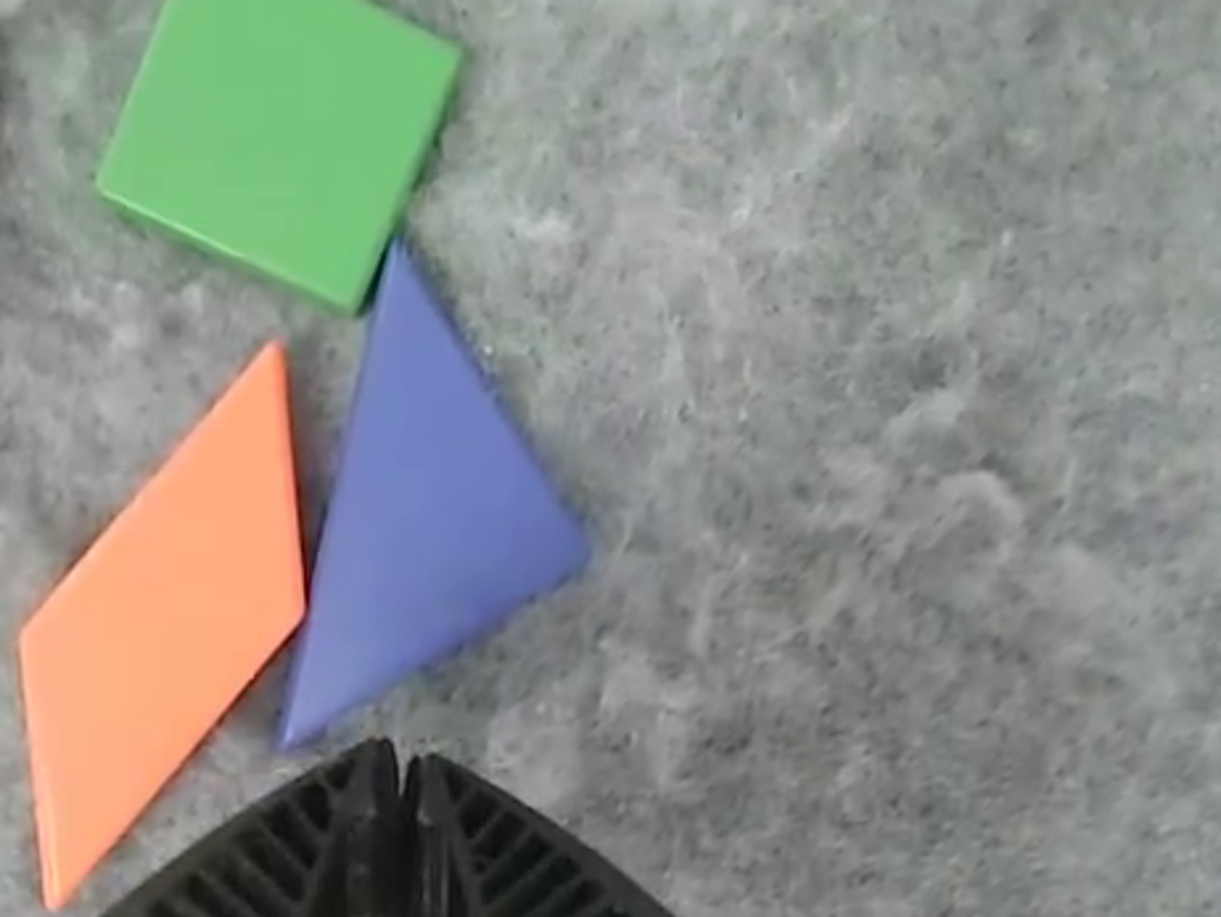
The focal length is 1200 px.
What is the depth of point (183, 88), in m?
0.151
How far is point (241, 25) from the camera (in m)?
0.150
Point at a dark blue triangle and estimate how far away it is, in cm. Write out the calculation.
Location: (450, 529)
Edge pixels: (334, 493), (587, 550)
Span in the image = √((587 - 334)² + (550 - 493)²) = 259 px
True span ≈ 3.4 cm
Distance = focal length · true span / span in the image = 1200 · 3.4 / 259 = 15.8 cm
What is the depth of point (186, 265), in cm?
15.8
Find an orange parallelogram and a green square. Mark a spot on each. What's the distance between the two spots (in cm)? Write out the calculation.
Orange parallelogram: pixel (157, 632), depth ≈ 15.3 cm
Green square: pixel (286, 104), depth ≈ 15.2 cm
Gap across the image ≈ 6.9 cm
Depth gap = 15.3 - 15.2 = 0.1 cm
Total distance = √(gap across the image² + depth gap²) = √(6.9² + 0.1²) = 6.9 cm
